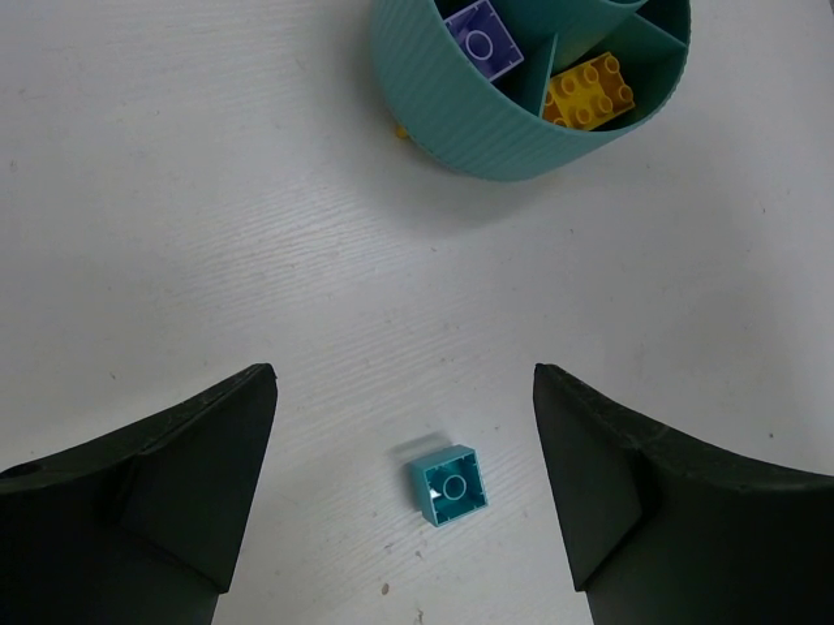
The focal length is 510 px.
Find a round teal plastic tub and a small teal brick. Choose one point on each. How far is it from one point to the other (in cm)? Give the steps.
Round teal plastic tub: pixel (452, 111), depth ~ 23.0 cm
Small teal brick: pixel (447, 482), depth ~ 27.5 cm
Gap in the image plane ~ 18.2 cm
Depth gap = 27.5 - 23.0 = 4.5 cm
Total distance = sqrt(gap in the image plane**2 + depth gap**2) = sqrt(18.2**2 + 4.5**2) = 18.7 cm
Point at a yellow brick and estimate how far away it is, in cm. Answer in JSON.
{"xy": [589, 94], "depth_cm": 25.4}
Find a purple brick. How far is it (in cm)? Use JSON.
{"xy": [476, 26], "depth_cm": 22.5}
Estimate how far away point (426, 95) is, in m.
0.233
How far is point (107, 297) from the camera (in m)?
0.234
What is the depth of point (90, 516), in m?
0.068
